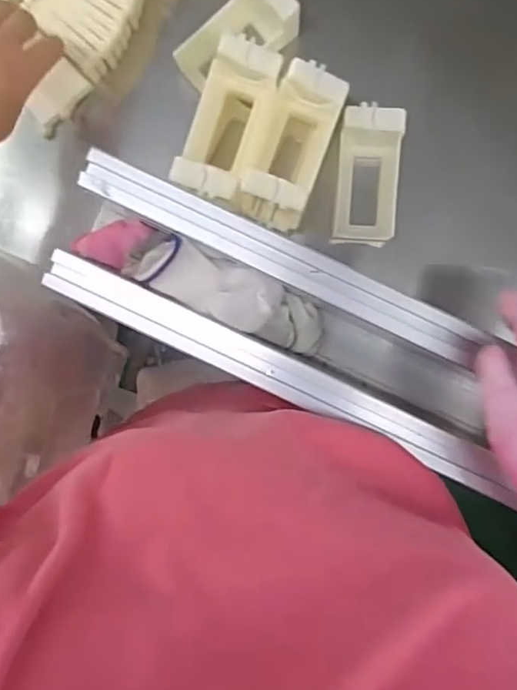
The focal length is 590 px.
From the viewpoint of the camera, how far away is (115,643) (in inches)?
7.83

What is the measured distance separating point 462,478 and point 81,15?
0.48m

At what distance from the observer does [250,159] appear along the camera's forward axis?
18.62 inches

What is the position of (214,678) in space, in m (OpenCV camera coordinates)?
(-0.015, 0.114, 0.202)

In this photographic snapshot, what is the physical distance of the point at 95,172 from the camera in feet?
1.36

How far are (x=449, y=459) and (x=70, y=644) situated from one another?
0.29 m

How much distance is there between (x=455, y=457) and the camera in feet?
1.35

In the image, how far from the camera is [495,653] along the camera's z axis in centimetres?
26.2

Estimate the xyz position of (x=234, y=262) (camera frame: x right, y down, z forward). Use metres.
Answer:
(-0.017, -0.059, 0.416)

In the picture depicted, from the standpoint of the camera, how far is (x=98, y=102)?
54.6 cm

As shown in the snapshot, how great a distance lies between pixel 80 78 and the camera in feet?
1.73

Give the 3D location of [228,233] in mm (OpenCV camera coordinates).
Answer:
(-21, -79, 418)

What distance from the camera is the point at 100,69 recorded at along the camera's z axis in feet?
1.74

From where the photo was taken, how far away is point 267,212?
0.47 meters

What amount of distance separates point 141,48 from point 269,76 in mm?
168
